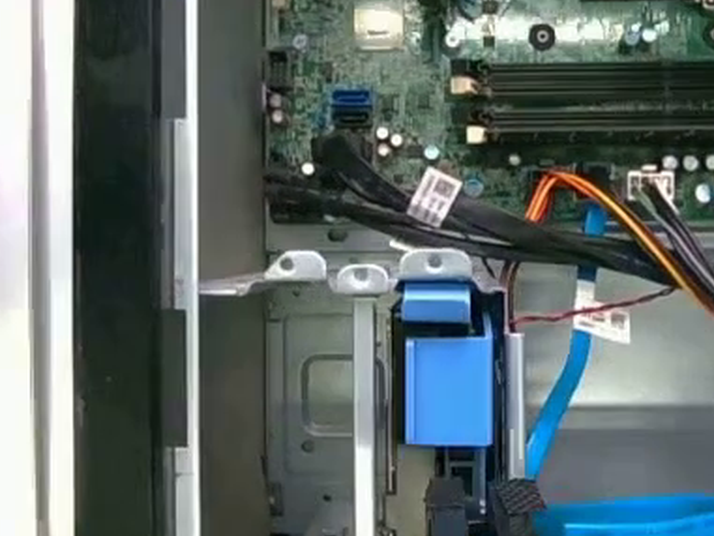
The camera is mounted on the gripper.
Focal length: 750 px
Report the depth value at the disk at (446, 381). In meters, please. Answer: The depth is 0.18 m.
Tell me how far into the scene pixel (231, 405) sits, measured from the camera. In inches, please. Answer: 11 in, roughly.
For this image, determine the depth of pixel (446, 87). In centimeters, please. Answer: Pixel (446, 87) sits about 32 cm away.
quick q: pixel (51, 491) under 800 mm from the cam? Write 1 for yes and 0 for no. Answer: 1
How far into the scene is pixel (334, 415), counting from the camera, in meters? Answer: It's about 0.35 m away.
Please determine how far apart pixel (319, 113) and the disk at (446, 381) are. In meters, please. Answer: About 0.18 m apart.
